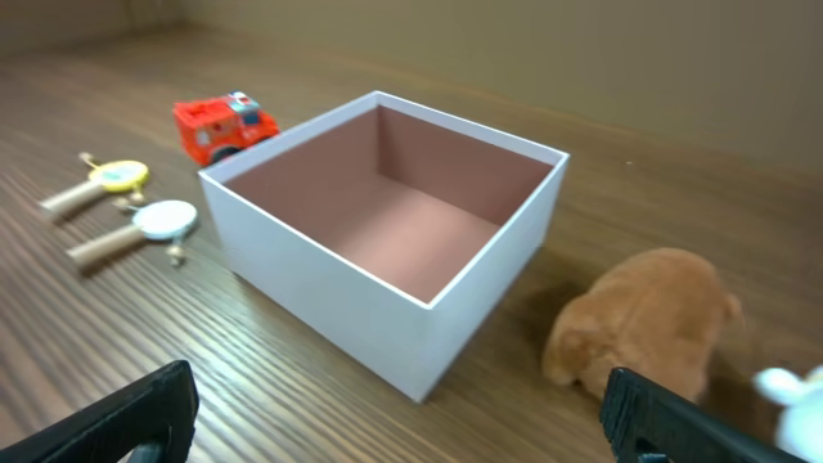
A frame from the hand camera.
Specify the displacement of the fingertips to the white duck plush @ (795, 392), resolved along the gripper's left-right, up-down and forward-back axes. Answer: right by 21.9 centimetres, down by 11.1 centimetres, forward by 10.5 centimetres
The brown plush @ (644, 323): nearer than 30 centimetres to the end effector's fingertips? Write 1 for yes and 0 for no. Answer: 1
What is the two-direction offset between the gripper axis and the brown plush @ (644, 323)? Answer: right by 12.2 centimetres, down by 6.2 centimetres
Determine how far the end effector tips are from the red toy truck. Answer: ~38.6 centimetres
